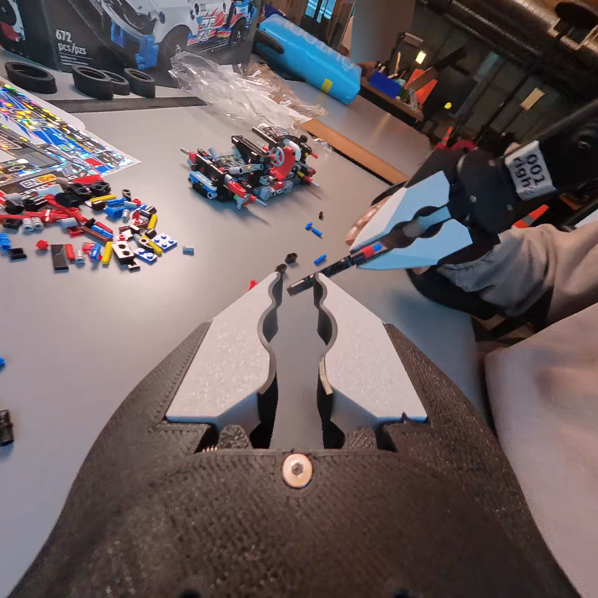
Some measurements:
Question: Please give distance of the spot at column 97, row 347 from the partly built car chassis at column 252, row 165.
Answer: approx 27.0 centimetres

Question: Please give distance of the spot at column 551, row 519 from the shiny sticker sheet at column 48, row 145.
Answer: approx 52.9 centimetres

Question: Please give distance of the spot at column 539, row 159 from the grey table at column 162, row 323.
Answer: approx 30.3 centimetres

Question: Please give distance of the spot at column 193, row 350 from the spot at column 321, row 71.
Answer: approx 115.9 centimetres

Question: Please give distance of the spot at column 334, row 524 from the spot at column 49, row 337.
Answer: approx 19.0 centimetres

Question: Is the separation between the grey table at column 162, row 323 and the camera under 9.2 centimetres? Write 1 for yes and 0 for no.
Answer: 0

